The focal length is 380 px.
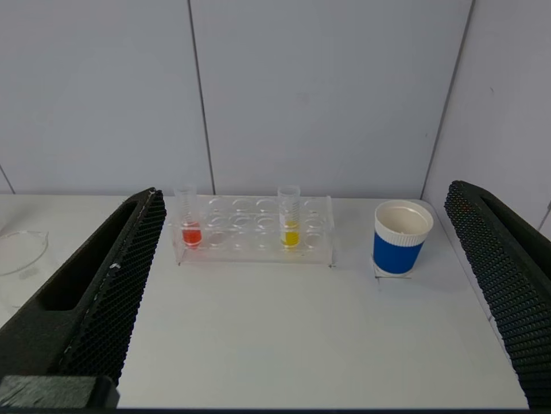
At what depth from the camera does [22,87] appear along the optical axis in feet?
1.981

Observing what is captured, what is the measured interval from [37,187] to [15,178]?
40 mm

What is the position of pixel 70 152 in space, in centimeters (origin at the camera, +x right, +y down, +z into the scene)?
(-36.9, -9.9, 67.3)

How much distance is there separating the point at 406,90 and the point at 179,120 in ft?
1.219

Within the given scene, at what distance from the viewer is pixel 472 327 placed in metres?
0.469

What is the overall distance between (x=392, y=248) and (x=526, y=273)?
16.95 inches

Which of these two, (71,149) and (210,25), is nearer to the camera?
(210,25)

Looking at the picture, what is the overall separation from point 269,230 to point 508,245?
0.525 m

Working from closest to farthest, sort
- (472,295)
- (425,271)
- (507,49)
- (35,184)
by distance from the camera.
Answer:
1. (507,49)
2. (472,295)
3. (425,271)
4. (35,184)

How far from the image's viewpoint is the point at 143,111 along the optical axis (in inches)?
24.54

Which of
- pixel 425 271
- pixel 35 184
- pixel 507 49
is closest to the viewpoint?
pixel 507 49

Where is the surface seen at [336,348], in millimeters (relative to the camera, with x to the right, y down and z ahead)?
(73, 171, 450)

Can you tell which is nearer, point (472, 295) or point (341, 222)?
point (472, 295)

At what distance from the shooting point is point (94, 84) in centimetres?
59.7

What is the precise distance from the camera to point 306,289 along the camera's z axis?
52.2 centimetres

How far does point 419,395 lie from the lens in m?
0.403

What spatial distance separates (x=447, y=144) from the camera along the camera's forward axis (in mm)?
612

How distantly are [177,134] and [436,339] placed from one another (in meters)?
0.505

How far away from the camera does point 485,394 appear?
0.402 meters

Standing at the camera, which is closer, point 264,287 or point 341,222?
point 264,287

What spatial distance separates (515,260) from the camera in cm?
8.7

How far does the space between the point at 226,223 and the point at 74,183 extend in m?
0.324

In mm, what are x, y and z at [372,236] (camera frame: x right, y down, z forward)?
(158, 48, 609)
